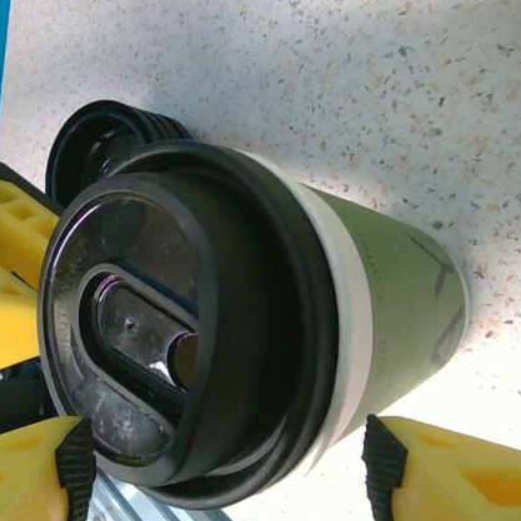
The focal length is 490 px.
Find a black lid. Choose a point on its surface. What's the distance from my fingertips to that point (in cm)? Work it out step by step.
Where the fingertips would meet: at (227, 440), depth ≈ 9.3 cm
Black lid: at (186, 253), depth ≈ 10.1 cm
Ahead = object depth − fingertip depth = 10.1 − 9.3 = 0.8 cm
Right of the fingertips ≈ -0.8 cm
Down from the fingertips ≈ -3.6 cm
Straight-line distance = √(ahead² + right² + down²) = √(0.8² + (-0.8)² + (-3.6)²) = 3.8 cm
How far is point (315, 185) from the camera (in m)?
0.235
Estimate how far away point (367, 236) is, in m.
0.127
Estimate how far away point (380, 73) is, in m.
0.210
